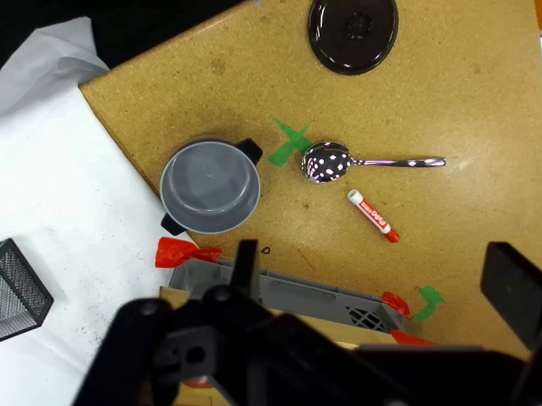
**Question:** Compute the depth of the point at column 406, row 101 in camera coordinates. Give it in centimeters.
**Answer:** 59.0 centimeters or so.

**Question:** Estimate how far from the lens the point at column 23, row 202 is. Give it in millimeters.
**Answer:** Somewhere near 550 millimeters.

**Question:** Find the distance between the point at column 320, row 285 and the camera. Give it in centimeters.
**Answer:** The point at column 320, row 285 sits about 66.6 centimeters away.

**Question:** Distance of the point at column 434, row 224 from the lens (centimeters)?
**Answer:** Estimated at 67.4 centimeters.

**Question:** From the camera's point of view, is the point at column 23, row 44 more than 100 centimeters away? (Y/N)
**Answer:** N

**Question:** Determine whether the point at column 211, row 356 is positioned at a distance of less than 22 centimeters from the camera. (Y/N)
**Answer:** Y

